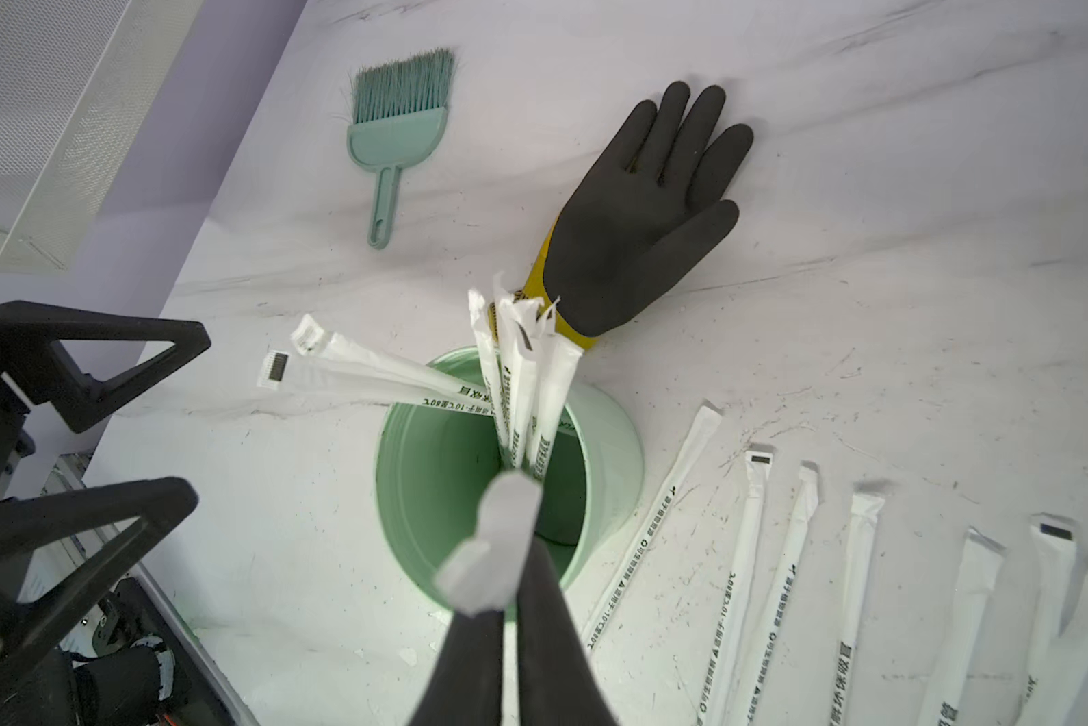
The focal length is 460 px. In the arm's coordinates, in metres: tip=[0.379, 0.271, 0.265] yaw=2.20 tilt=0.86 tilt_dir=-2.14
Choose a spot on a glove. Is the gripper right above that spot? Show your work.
Glove: at (644, 219)
Spot straight below the gripper: (649, 502)
Offset right in the picture ≈ 0.015 m
Offset up in the picture ≈ 0.180 m
Picture right, in the arm's axes = (cos(yaw), sin(yaw)) = (cos(2.20), sin(2.20)) = (-0.589, 0.808)
Picture up, in the arm's axes = (-sin(yaw), cos(yaw)) = (-0.808, -0.589)
Move = offset right × picture right + offset up × picture up = 0.015 × (-0.589, 0.808) + 0.180 × (-0.808, -0.589) = (-0.154, -0.094) m
New position = tip + move = (0.379, 0.271) + (-0.154, -0.094) = (0.225, 0.177) m
Length of the move = √((-0.154)² + (-0.094)²) = 0.180 m
Lined up (within 0.02 m)? 0.180 ≥ 0.02, so no
